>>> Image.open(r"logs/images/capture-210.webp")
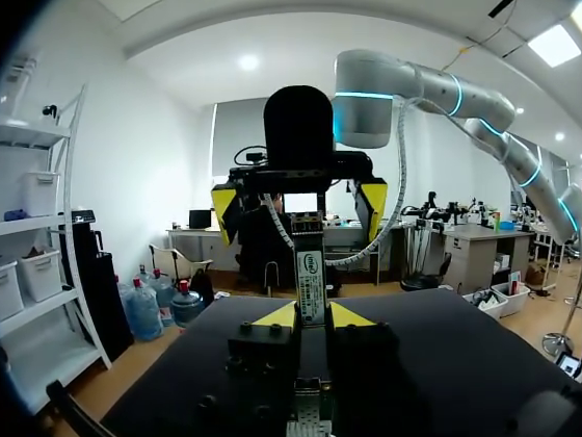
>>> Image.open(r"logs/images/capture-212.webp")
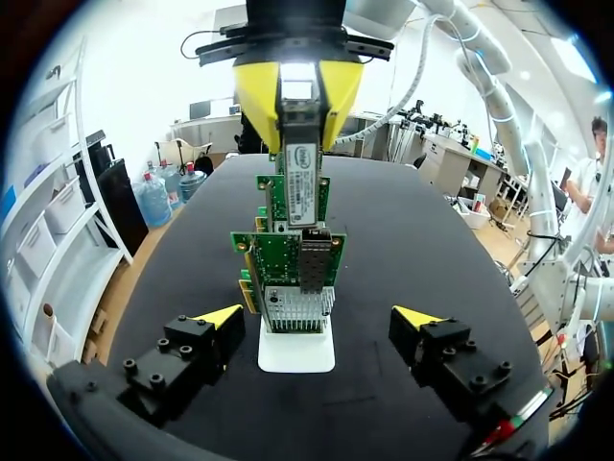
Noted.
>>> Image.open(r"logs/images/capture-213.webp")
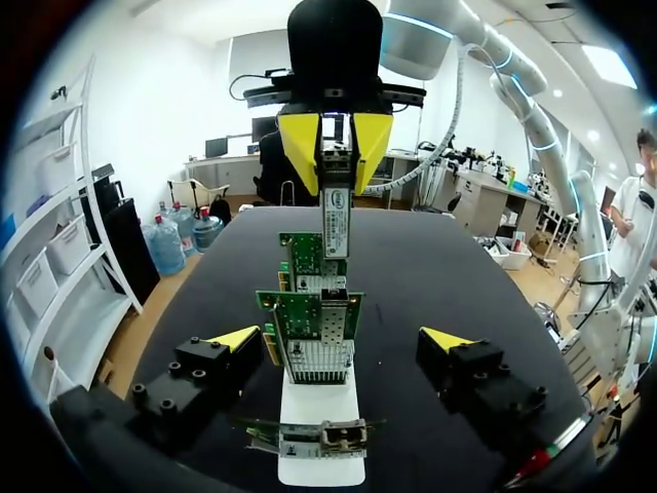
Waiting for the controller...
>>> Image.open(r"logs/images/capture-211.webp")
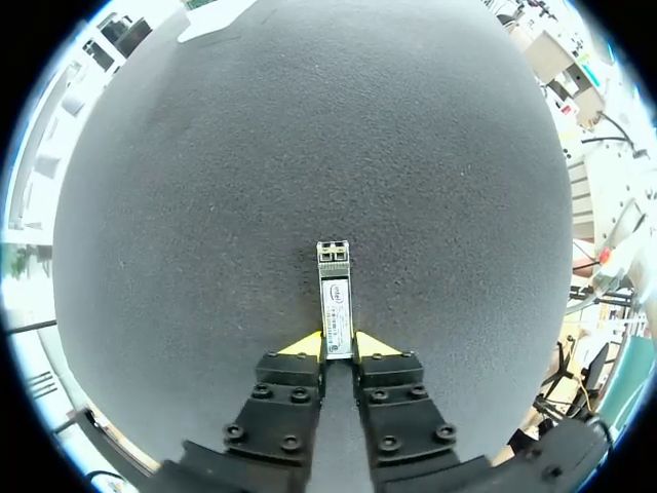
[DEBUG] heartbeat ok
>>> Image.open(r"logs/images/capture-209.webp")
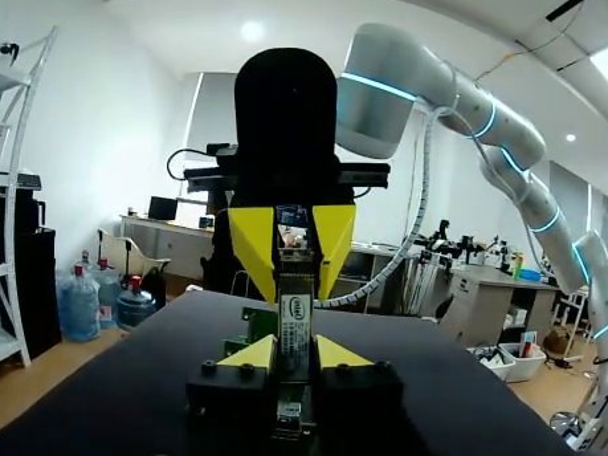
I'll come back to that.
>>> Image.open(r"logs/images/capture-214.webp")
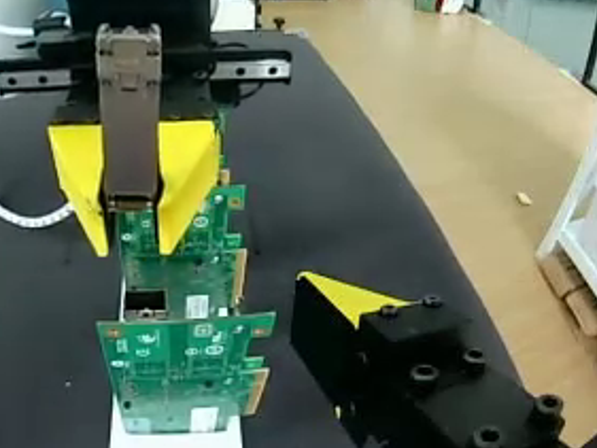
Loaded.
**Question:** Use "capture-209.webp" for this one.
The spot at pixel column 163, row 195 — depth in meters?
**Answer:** Around 3.11 m

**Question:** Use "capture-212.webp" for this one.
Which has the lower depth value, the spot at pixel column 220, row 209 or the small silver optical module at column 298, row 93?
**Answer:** The small silver optical module at column 298, row 93

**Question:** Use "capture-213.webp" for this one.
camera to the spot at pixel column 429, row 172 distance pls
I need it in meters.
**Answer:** Around 2.31 m

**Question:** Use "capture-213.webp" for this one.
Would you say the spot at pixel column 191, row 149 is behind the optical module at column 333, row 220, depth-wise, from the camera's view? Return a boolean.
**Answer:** True

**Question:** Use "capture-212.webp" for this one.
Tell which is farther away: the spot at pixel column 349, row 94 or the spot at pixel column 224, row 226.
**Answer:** The spot at pixel column 224, row 226

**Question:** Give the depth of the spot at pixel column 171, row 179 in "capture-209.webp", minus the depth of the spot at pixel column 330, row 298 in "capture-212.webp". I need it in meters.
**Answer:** 2.97 m

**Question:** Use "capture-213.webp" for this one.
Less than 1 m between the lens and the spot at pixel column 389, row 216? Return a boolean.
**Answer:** True

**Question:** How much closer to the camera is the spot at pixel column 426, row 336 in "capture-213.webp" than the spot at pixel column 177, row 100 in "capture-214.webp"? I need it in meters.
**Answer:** 0.06 m

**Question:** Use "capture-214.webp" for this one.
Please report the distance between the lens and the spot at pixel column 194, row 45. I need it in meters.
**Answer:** Around 0.18 m

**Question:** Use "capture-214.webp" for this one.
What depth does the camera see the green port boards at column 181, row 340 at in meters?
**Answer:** Around 0.16 m

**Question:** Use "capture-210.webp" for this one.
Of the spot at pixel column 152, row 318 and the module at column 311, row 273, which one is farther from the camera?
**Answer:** The spot at pixel column 152, row 318

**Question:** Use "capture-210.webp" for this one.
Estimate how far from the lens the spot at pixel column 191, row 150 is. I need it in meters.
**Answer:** Around 3.01 m

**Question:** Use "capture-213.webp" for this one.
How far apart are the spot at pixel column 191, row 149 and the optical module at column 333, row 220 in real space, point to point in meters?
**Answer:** Around 3.08 m

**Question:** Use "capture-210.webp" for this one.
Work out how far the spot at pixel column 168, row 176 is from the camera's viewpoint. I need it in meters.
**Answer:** Around 2.51 m

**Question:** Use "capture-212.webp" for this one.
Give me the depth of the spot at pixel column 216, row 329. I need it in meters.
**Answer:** Around 0.07 m

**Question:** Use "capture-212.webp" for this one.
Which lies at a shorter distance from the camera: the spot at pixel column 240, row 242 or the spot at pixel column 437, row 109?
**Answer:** The spot at pixel column 240, row 242

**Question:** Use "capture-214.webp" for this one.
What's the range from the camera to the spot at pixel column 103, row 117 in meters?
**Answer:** Around 0.09 m

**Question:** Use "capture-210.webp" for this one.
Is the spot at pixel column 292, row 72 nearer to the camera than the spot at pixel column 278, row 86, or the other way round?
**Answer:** The spot at pixel column 292, row 72

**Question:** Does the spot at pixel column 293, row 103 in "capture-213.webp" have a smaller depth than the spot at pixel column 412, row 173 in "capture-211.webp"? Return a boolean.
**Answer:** False

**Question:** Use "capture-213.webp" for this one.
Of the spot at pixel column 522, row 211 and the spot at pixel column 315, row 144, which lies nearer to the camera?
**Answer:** The spot at pixel column 315, row 144

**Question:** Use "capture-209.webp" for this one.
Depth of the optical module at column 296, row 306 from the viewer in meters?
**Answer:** Around 0.11 m

